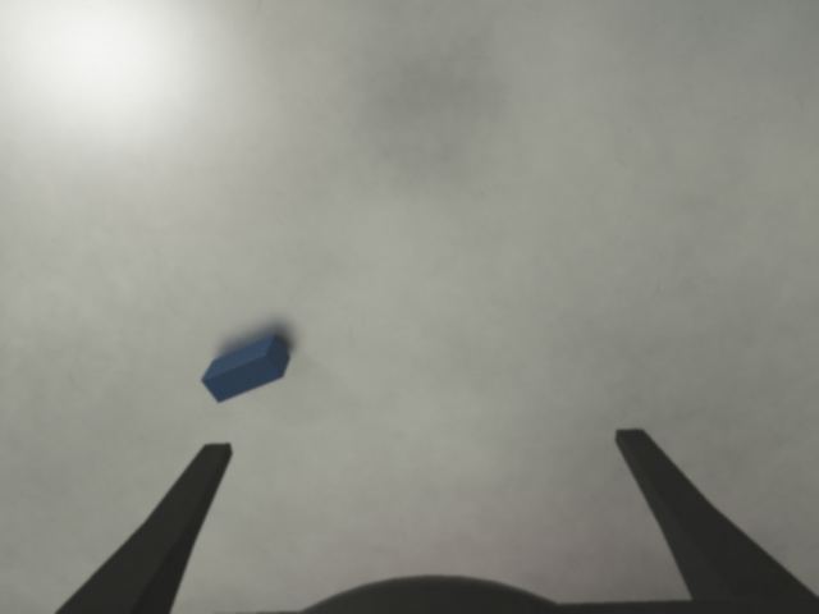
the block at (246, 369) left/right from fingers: left by 117 mm
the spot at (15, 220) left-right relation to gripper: left
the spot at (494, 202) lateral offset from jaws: right by 52 mm
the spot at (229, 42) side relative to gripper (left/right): left
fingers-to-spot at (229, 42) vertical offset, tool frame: up by 101 mm
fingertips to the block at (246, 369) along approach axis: 205 mm
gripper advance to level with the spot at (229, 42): 222 mm
